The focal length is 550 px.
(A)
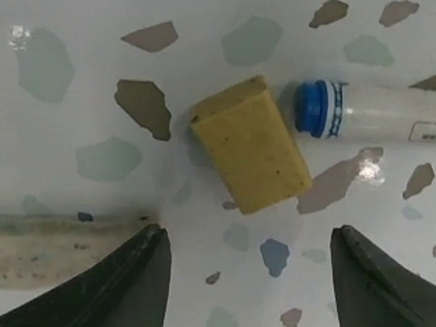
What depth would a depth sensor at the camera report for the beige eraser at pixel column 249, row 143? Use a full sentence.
The beige eraser at pixel column 249, row 143 sits 14.2 centimeters from the camera.
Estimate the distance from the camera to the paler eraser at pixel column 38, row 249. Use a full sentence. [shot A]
The range from the camera to the paler eraser at pixel column 38, row 249 is 15.9 centimeters.
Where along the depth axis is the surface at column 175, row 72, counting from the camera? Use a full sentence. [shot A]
The camera is separated from the surface at column 175, row 72 by 14.5 centimeters.
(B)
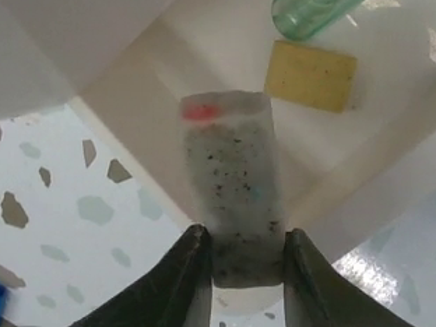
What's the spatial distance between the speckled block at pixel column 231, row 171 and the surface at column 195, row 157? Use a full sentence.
A string stretched from the speckled block at pixel column 231, row 171 to the surface at column 195, row 157 would measure 0.9 centimeters.
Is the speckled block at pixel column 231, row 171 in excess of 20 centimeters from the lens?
No.
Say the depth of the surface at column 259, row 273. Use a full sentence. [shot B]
The camera is separated from the surface at column 259, row 273 by 13.8 centimeters.
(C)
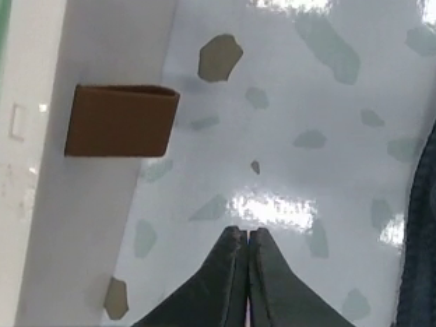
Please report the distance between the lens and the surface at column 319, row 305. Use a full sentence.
Along the camera's viewing axis, the surface at column 319, row 305 is 9.1 centimeters out.
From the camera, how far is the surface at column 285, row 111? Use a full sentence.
Relative to the camera, the surface at column 285, row 111 sits at a depth of 19.8 centimeters.
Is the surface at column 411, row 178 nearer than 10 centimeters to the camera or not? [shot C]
No.
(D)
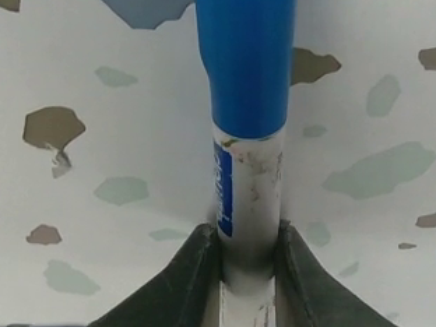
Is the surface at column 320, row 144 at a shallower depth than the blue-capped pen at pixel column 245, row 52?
No.
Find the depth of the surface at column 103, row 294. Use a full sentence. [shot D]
The camera sees the surface at column 103, row 294 at a depth of 18.0 centimeters.
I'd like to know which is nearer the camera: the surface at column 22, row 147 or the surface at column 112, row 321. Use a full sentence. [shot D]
Between the surface at column 22, row 147 and the surface at column 112, row 321, the one that comes first in depth is the surface at column 112, row 321.
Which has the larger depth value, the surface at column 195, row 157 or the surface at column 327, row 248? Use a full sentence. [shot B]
Given the surface at column 195, row 157 and the surface at column 327, row 248, the farther one from the lens is the surface at column 327, row 248.
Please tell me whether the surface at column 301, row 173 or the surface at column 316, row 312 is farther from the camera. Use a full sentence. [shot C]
Of the surface at column 301, row 173 and the surface at column 316, row 312, the one with the larger depth is the surface at column 301, row 173.
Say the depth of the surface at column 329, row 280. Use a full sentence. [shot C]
The camera sees the surface at column 329, row 280 at a depth of 21.1 centimeters.
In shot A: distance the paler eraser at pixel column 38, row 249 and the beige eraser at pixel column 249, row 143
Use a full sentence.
The distance of the paler eraser at pixel column 38, row 249 from the beige eraser at pixel column 249, row 143 is about 6.8 centimeters.
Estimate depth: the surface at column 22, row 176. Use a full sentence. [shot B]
In camera coordinates, the surface at column 22, row 176 has a depth of 28.4 centimeters.
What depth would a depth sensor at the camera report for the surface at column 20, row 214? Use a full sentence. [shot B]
The z-distance from the camera to the surface at column 20, row 214 is 28.9 centimeters.
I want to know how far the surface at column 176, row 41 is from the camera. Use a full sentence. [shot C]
The surface at column 176, row 41 is at a depth of 20.1 centimeters.
